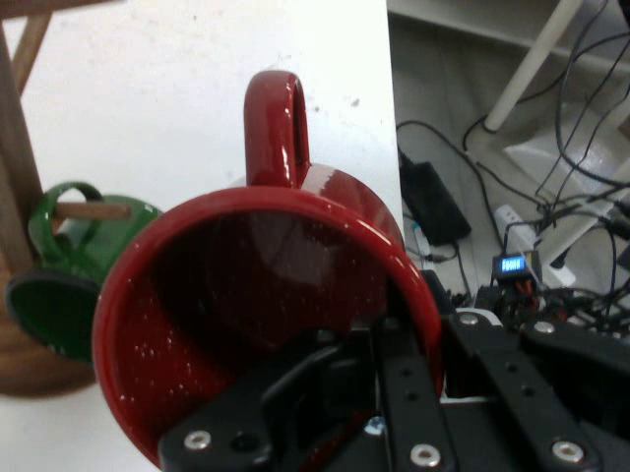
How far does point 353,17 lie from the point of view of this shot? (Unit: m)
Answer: around 0.704 m
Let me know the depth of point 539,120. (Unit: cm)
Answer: around 153.4 cm
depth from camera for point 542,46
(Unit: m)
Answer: around 1.275 m
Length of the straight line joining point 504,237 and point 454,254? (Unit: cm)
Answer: around 13.7 cm
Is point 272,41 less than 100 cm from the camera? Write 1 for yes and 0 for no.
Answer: 1
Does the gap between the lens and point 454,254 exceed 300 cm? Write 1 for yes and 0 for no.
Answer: 0
